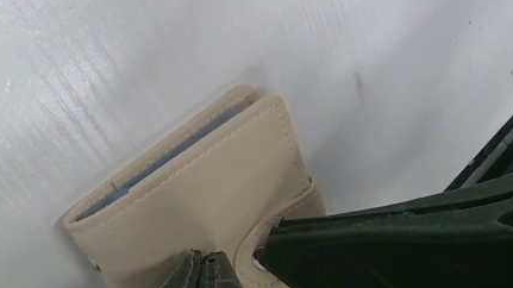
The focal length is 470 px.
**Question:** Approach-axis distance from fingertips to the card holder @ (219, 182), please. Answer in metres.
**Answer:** 0.023 metres

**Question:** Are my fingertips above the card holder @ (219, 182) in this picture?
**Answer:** no

